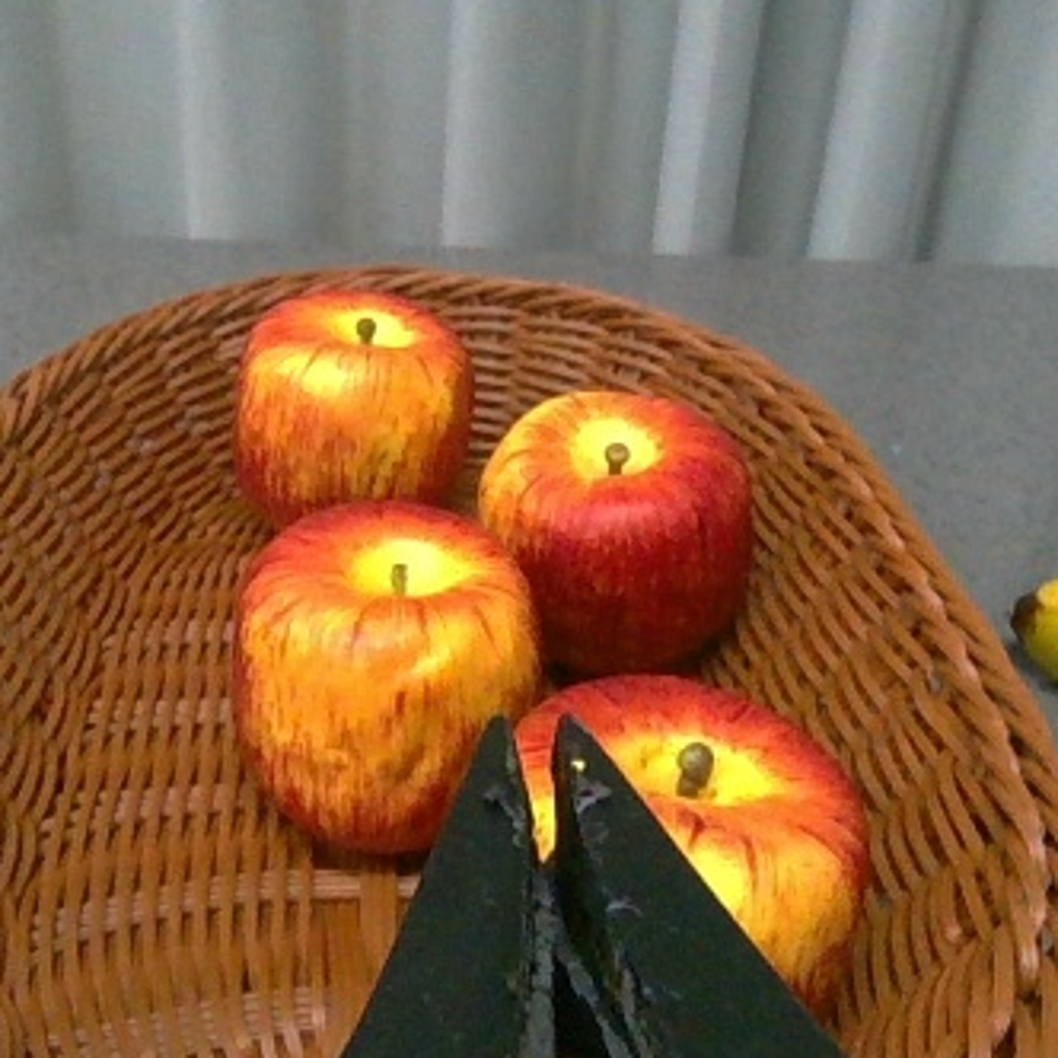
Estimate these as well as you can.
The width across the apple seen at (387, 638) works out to 0.064 m.
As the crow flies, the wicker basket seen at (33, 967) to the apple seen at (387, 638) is 0.095 m.
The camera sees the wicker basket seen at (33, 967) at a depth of 0.249 m.
